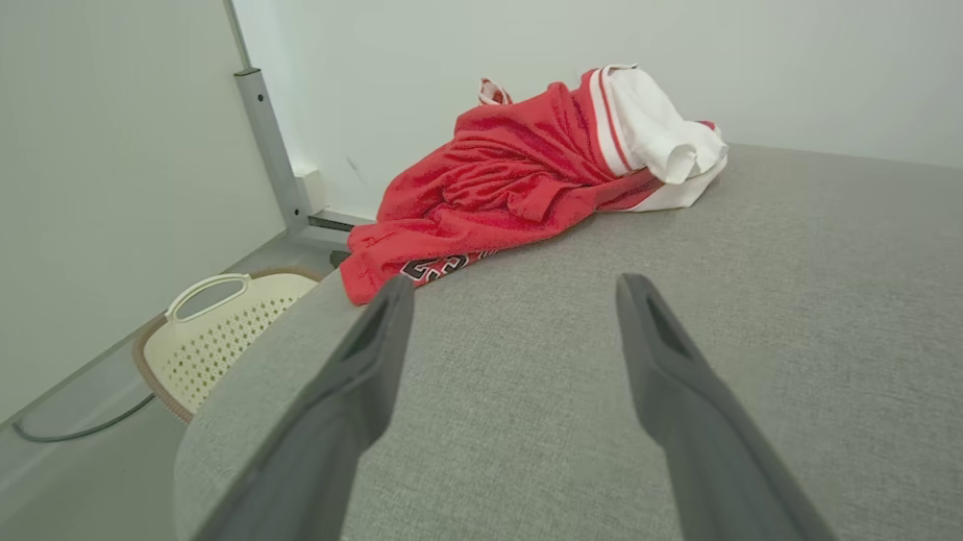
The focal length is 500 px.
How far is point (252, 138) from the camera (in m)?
0.87
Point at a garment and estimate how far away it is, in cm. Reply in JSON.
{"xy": [556, 157], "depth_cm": 35.8}
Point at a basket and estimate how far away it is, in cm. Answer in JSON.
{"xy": [190, 347], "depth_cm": 69.5}
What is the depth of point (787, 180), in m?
0.41
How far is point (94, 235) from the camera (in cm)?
66.9
